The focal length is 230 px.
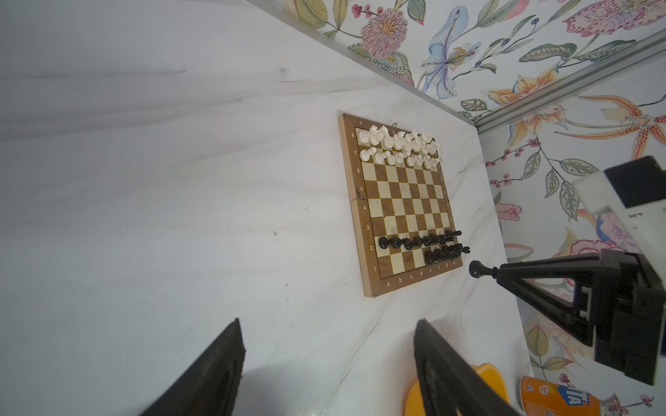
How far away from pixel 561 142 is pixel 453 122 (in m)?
0.28

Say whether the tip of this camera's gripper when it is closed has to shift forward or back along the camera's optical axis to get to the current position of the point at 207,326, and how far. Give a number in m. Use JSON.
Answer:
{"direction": "forward", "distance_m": 0.108}

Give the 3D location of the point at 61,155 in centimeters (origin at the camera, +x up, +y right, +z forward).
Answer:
(3.2, -20.0, 17.4)

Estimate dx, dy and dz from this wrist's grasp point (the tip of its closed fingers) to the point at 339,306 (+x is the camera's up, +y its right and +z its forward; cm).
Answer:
(-6.7, 1.2, 18.7)

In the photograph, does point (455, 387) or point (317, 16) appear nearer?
point (455, 387)

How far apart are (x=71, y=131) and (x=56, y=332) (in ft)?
0.44

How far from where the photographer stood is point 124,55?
0.693 feet

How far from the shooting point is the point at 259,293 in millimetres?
233

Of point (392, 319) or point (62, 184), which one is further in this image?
point (392, 319)

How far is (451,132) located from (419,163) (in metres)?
0.23

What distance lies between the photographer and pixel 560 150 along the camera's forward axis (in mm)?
583

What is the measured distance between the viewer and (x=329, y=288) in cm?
27.9

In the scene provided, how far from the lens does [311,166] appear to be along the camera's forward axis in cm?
30.4

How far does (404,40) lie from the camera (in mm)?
450

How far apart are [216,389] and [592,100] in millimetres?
846

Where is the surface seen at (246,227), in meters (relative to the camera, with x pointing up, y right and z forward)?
(-0.024, -0.086, 0.240)

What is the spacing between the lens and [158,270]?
0.19 m

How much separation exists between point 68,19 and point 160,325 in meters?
0.25

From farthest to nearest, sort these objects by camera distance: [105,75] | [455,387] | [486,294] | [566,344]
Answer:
[566,344] > [486,294] > [105,75] > [455,387]

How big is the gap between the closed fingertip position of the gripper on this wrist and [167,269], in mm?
168

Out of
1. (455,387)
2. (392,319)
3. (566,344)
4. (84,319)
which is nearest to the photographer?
(455,387)

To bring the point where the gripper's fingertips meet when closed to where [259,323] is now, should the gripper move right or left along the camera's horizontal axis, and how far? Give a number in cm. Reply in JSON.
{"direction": "left", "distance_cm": 6.7}

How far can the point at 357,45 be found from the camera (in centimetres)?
43.8

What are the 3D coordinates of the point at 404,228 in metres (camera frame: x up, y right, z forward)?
(-0.038, 0.115, 0.359)

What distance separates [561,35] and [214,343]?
28.31 inches

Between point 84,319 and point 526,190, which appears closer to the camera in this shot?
point 84,319

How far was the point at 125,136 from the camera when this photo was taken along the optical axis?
198mm
